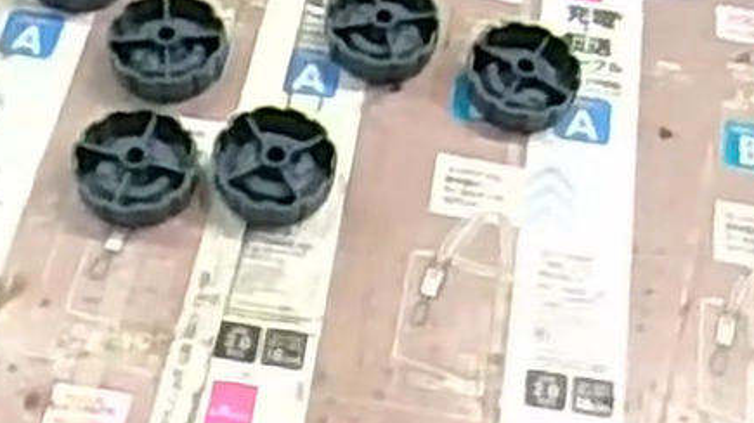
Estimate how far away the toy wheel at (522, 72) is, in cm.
45.9
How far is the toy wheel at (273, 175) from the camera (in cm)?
42.9
